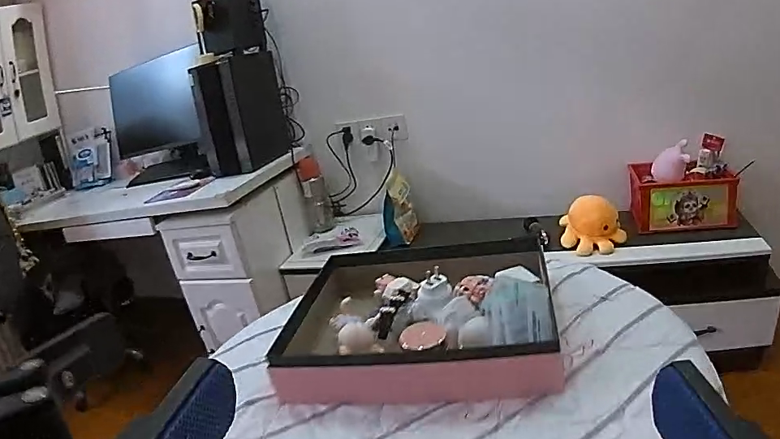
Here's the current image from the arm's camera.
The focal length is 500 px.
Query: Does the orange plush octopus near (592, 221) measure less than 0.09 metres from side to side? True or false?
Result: false
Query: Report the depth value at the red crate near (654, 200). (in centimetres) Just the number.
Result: 138.2
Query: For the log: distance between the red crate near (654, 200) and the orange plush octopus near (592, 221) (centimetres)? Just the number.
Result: 21.8
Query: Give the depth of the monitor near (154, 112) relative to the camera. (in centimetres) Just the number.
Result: 167.1
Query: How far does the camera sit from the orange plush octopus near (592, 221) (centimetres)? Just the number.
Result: 135.9
